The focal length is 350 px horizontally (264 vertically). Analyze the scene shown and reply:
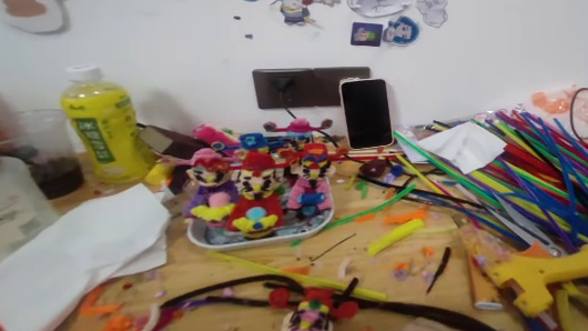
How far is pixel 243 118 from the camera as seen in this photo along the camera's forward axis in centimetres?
58.4

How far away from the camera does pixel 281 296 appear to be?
0.371m

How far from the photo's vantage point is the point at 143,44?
19.83 inches

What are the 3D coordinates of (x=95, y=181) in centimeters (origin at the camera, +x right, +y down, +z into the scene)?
(-25.0, 1.5, 58.5)

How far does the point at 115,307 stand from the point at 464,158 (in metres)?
0.403

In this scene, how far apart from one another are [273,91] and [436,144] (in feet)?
0.867

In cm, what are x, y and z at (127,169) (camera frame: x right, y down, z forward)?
(-20.7, -0.3, 56.0)

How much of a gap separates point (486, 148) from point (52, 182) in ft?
1.799

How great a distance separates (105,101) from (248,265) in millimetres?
292

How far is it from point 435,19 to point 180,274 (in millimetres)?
490

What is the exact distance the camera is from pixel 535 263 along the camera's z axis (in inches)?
12.71

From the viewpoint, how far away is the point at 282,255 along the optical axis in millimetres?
428

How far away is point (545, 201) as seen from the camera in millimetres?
384

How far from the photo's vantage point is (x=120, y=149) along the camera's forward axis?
53.3 cm

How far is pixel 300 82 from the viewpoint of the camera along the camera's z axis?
51.9cm

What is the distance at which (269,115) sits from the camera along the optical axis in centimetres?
57.5

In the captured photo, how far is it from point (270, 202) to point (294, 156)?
0.063 m

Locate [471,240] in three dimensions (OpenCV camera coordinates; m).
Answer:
(0.175, 0.099, 0.360)
